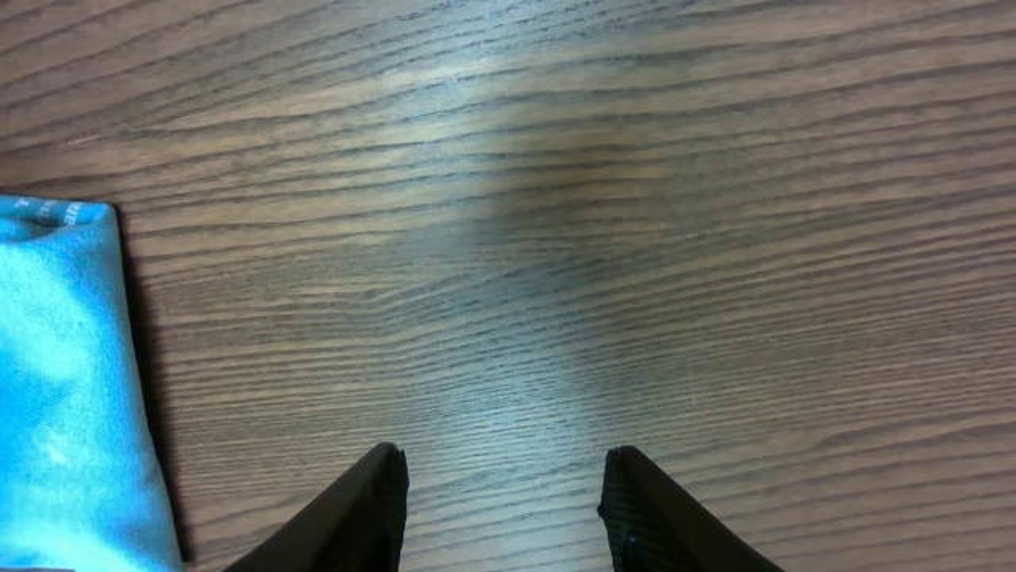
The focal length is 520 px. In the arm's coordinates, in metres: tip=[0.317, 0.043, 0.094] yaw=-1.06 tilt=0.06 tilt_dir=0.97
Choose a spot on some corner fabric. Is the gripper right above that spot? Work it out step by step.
Corner fabric: at (86, 517)
Where the gripper would land: (512, 277)
Error right in the picture ≈ -0.184 m
Error up in the picture ≈ -0.109 m
Picture right, in the arm's axes = (cos(yaw), sin(yaw)) = (cos(-1.06), sin(-1.06)) = (0.489, -0.872)
Picture up, in the arm's axes = (-sin(yaw), cos(yaw)) = (0.872, 0.489)
Move = error right × picture right + error up × picture up = -0.184 × (0.489, -0.872) + (-0.109) × (0.872, 0.489) = (-0.185, 0.107) m
Goal = tip + move = (0.317, 0.043) + (-0.185, 0.107) = (0.132, 0.150) m
Distance to move = √((-0.185)² + 0.107²) = 0.214 m
Lined up (within 0.02 m)? 0.214 ≥ 0.02, so no
